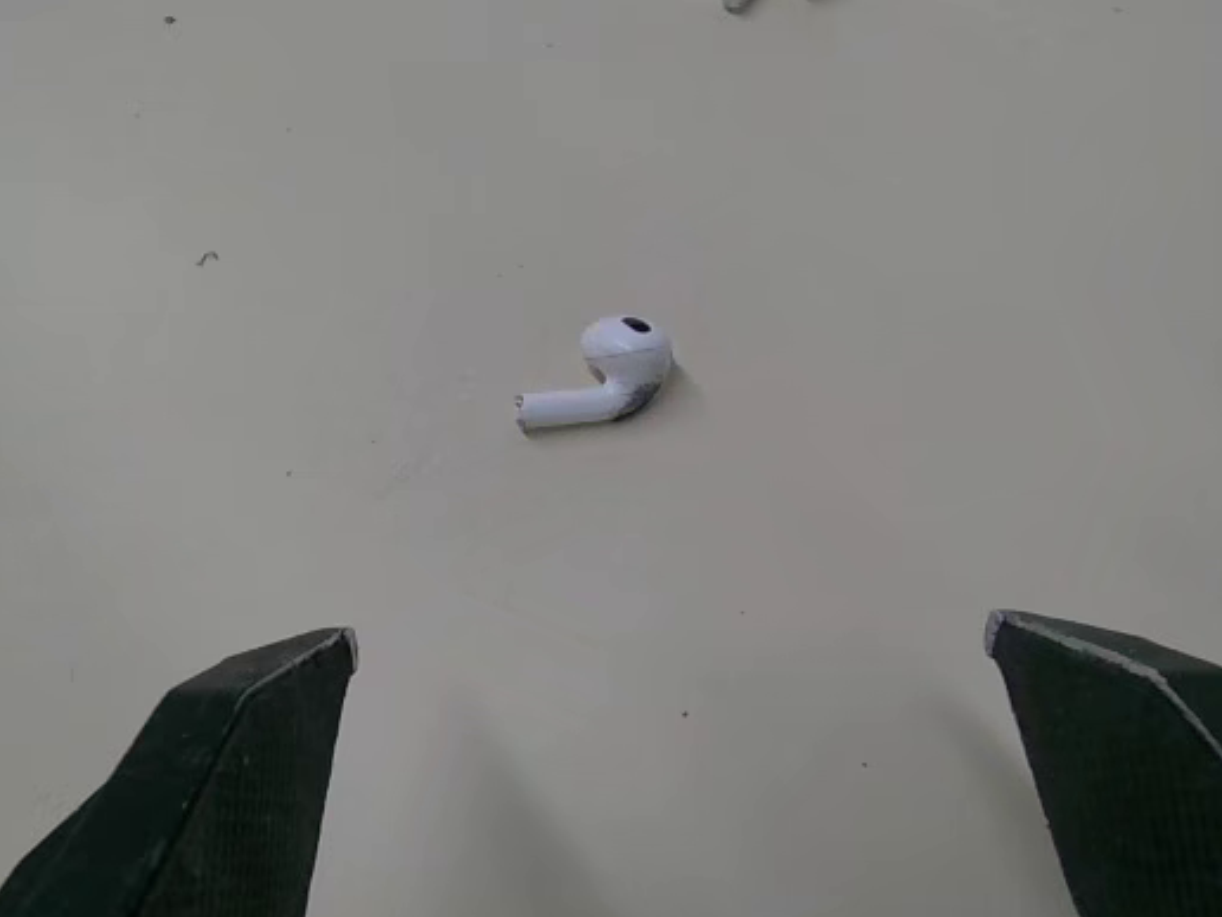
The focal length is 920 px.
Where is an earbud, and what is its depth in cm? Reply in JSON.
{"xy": [628, 354], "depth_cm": 16.7}
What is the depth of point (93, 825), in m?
0.061
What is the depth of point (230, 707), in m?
0.072
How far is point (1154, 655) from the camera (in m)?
0.080
